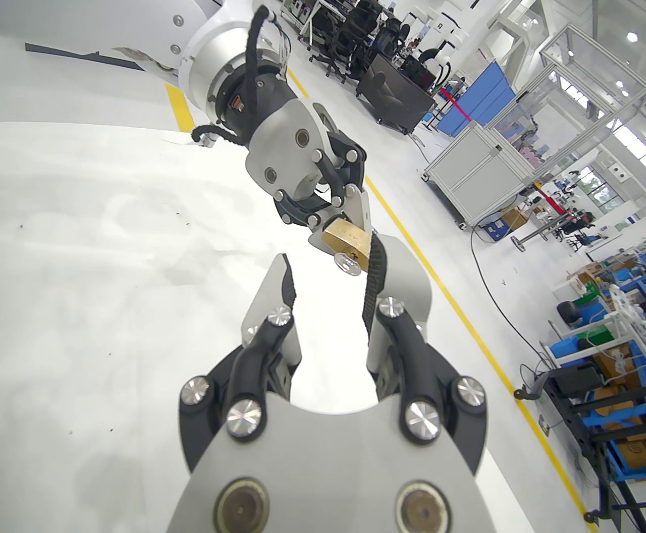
Operator: what is distance of the spot at pixel 460,225 to the camera
In mm, please.
Robot: 2783
Operator: Which would the camera see as farther away: the silver key @ 348,262 or the spot at pixel 154,102?
Robot: spot at pixel 154,102
Operator: Estimate the camera's range to the spot at pixel 169,350. In mm, please.
Robot: 269
Operator: how far away is the spot at pixel 120,425 from the camera in this shot
In mm, please.
Robot: 214
